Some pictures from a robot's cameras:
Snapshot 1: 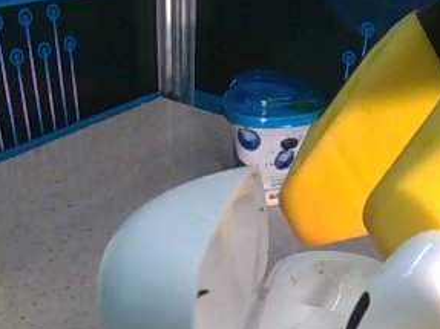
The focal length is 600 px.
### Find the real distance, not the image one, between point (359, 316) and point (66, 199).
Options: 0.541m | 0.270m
0.541m

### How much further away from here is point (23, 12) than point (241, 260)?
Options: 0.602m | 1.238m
0.602m

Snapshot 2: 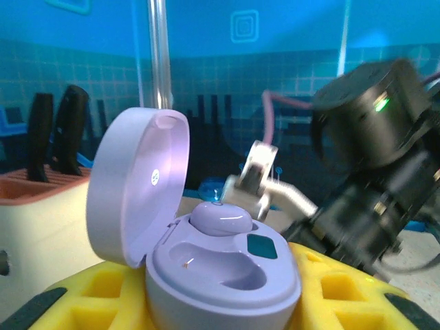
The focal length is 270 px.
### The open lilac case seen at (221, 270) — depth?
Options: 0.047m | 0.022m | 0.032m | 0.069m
0.069m

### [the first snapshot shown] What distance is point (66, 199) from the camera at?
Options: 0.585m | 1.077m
0.585m

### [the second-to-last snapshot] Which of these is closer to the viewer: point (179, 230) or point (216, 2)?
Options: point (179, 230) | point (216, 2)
point (179, 230)

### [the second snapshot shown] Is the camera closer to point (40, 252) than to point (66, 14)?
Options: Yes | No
Yes

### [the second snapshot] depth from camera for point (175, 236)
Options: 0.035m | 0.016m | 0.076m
0.076m

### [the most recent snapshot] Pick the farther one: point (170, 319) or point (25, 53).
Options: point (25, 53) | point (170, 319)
point (25, 53)

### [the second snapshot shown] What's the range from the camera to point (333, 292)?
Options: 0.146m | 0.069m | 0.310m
0.069m

